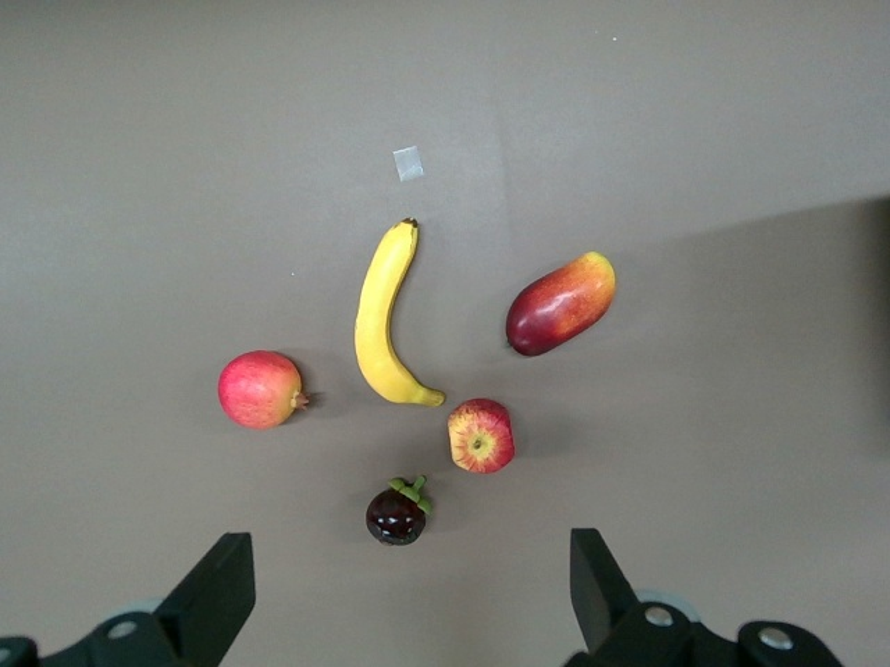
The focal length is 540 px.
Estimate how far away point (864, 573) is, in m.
0.581
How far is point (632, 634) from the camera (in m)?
0.100
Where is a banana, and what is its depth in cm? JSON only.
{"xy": [378, 335], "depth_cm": 52.4}
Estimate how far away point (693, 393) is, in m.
0.556
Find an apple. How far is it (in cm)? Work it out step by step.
Position in the image: (481, 435)
Edge pixels: (481, 399), (481, 473)
Size in the image = 473 - 399 = 74 px
Actual size ≈ 7.0 cm
Distance from the camera = focal length · actual size / size in the image = 540 · 7.0 / 74 = 51.1 cm
